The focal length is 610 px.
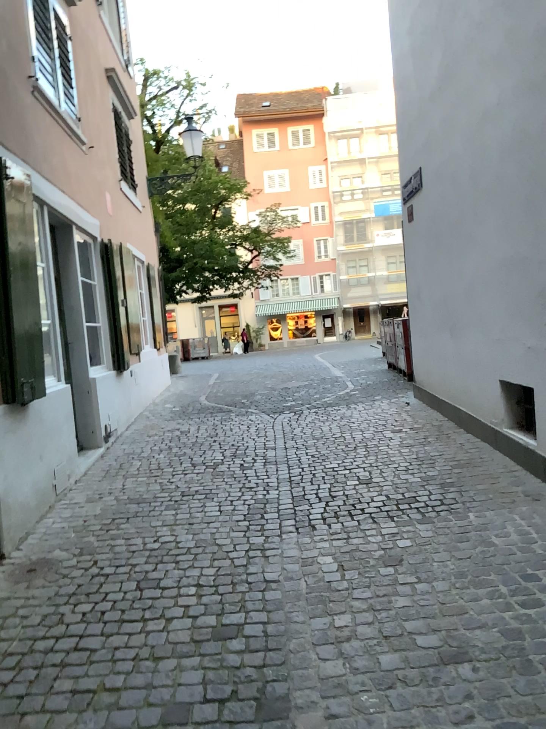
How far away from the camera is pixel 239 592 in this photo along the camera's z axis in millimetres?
2861

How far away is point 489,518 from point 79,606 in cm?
221

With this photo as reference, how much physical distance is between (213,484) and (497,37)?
3.69 meters

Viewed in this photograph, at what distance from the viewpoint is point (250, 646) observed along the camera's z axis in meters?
2.42

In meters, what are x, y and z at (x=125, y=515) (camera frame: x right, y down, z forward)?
(-0.97, 1.05, 4.01)

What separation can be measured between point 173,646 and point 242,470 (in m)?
2.53

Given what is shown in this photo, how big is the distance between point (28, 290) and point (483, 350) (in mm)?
3357

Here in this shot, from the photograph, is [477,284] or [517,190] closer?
[517,190]

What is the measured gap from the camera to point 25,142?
4.65 metres

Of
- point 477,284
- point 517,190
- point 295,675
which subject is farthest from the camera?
point 477,284

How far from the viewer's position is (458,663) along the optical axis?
216 centimetres

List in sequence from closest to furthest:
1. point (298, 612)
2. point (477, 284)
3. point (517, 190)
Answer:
point (298, 612), point (517, 190), point (477, 284)

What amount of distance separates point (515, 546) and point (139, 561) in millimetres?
1946

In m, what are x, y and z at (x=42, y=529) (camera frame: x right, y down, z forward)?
(-1.44, 1.09, 3.83)

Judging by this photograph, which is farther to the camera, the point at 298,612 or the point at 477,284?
the point at 477,284

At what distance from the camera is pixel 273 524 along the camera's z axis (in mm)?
3688

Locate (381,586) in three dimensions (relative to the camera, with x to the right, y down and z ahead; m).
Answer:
(0.50, 1.05, 2.77)

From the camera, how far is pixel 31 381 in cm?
393

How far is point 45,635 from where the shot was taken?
2.60 m

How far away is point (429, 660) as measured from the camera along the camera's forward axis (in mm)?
2189

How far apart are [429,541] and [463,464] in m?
1.41

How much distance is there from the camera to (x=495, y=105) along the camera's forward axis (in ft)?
13.7
